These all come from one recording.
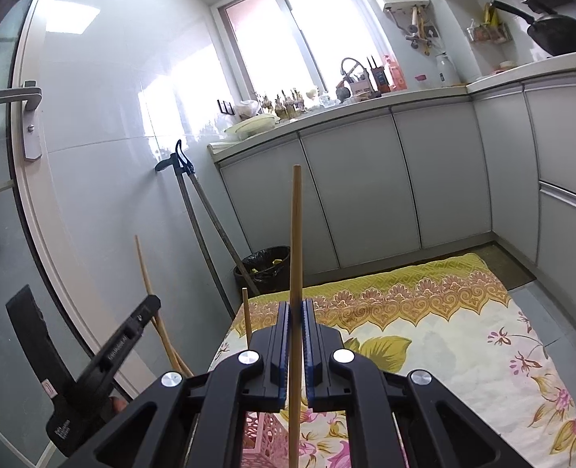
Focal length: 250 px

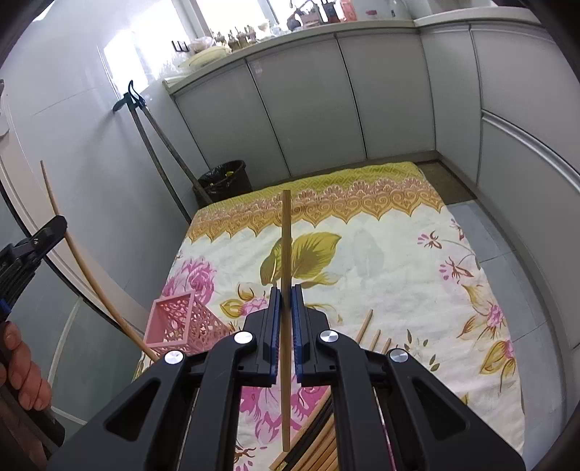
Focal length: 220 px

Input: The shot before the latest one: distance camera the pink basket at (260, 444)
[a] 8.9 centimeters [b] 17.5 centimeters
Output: [b] 17.5 centimeters
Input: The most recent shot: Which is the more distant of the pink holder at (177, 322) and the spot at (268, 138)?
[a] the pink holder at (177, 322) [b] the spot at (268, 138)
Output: [b] the spot at (268, 138)
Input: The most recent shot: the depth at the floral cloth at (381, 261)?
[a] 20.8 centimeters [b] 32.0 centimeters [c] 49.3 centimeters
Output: [b] 32.0 centimeters
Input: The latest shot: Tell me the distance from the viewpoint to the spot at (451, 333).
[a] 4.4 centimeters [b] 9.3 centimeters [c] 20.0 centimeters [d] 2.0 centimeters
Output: [c] 20.0 centimeters
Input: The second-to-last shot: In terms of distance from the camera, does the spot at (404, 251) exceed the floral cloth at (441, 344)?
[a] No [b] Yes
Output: [b] Yes
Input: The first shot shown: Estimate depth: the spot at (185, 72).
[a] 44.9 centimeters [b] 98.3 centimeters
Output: [b] 98.3 centimeters
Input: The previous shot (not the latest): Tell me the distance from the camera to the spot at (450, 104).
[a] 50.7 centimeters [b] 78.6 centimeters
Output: [b] 78.6 centimeters
